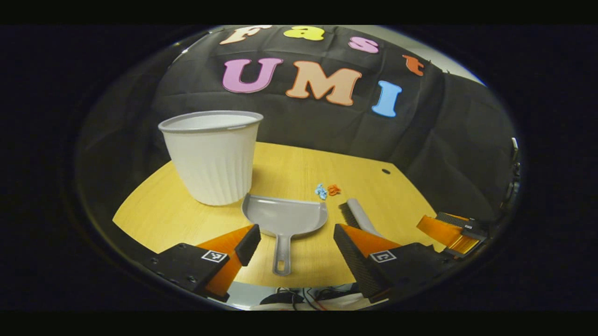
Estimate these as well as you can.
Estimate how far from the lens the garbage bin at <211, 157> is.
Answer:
~210 millimetres
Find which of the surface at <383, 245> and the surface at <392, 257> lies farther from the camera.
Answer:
the surface at <383, 245>
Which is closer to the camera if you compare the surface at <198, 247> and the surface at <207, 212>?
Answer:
the surface at <198, 247>
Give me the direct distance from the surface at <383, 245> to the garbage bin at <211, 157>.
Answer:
~258 millimetres
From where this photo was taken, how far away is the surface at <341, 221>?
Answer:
~320 millimetres
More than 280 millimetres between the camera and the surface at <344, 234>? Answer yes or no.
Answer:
no
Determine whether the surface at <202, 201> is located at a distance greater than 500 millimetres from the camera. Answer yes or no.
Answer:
no
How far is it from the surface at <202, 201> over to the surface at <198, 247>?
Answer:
~255 millimetres
